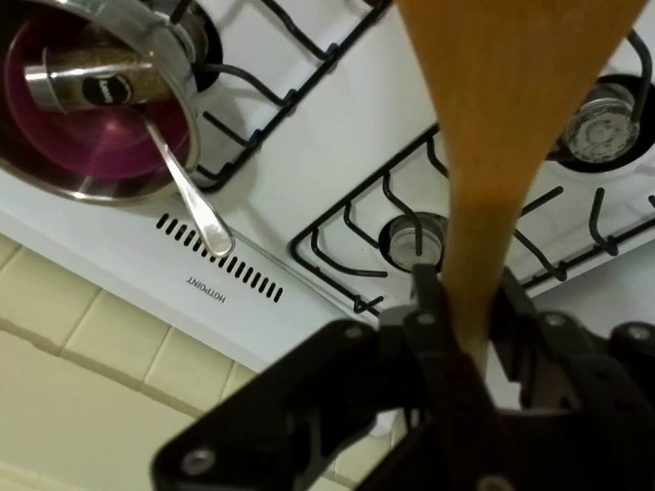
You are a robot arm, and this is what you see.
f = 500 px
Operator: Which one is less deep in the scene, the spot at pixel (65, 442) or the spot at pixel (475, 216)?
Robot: the spot at pixel (475, 216)
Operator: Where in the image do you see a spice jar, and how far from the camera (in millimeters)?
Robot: (105, 82), 357 mm
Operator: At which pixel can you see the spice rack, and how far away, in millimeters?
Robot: No spice rack in view, so I can't say.
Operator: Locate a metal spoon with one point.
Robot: (192, 203)
